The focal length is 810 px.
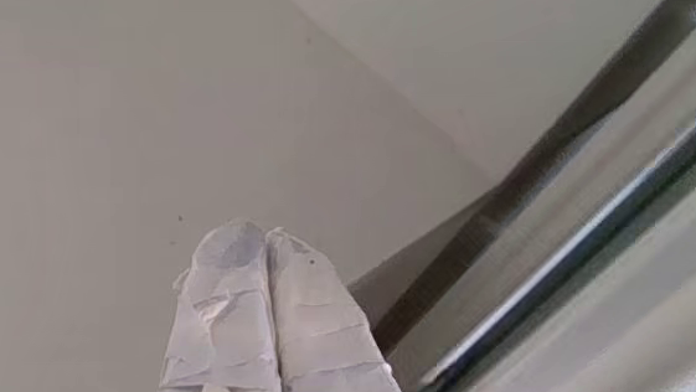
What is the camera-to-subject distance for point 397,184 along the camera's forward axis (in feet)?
1.791

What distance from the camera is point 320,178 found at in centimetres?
50.9

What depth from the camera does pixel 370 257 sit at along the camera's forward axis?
48.2cm

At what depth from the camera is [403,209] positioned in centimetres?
53.0

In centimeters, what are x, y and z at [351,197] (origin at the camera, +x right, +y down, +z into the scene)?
(0.0, 0.2, 51.1)

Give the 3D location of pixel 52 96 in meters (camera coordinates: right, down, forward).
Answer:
(-0.165, -0.057, 0.439)

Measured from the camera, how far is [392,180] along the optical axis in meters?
0.545

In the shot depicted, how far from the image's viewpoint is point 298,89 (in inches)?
21.93

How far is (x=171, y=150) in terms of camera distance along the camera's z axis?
45.5 cm

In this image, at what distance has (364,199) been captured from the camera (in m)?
0.515

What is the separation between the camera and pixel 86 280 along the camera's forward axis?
36.2 cm
